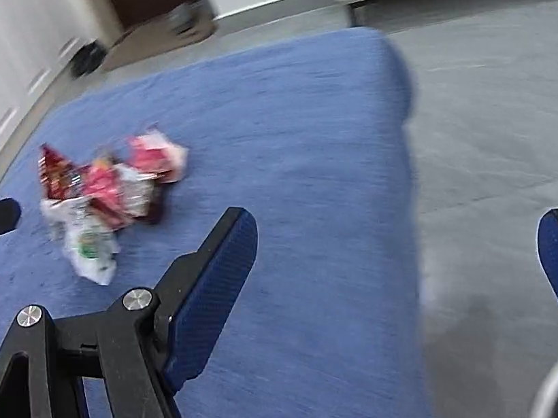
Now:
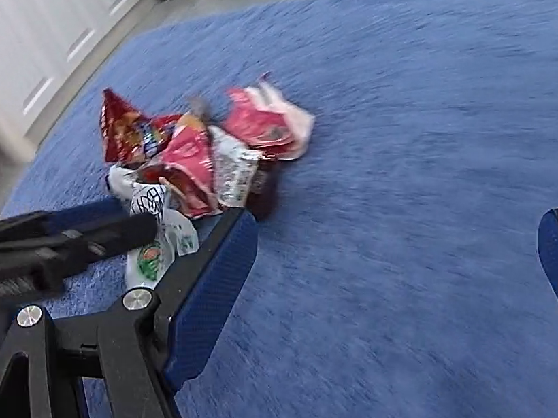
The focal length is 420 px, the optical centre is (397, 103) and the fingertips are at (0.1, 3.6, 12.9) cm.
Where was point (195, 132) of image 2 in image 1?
[106, 170]
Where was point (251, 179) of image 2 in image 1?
[151, 193]
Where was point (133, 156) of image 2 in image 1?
[66, 195]
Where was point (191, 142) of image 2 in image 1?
[104, 177]
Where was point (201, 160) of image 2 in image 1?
[113, 188]
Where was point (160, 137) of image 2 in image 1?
[84, 179]
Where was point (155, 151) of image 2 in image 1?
[81, 189]
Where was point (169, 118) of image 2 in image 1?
[90, 165]
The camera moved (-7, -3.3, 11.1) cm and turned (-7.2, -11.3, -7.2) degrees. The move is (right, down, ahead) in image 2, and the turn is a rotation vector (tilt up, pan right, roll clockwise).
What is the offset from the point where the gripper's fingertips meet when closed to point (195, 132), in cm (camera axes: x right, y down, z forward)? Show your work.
Same point in image 1: (106, 170)
Lens distortion: too large to triangulate
Depth ≈ 27.0 cm
Right of the camera ≈ -14.2 cm
Down from the camera ≈ 2.1 cm
From the fingertips = (right, down, depth) − fingertips = (-14.2, 2.1, 27.0) − (0.1, 3.6, 12.9) = (-14.3, -1.5, 14.1) cm
Is that point where the fingertips would close? no
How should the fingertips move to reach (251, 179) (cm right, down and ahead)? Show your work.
Same point in image 1: (151, 193)
Lens distortion: too large to triangulate
Depth ≈ 22.4 cm
Right of the camera ≈ -8.2 cm
Down from the camera ≈ 4.3 cm
From the fingertips = (right, down, depth) − fingertips = (-8.2, 4.3, 22.4) − (0.1, 3.6, 12.9) = (-8.3, 0.7, 9.5) cm
Is that point where the fingertips would close? no
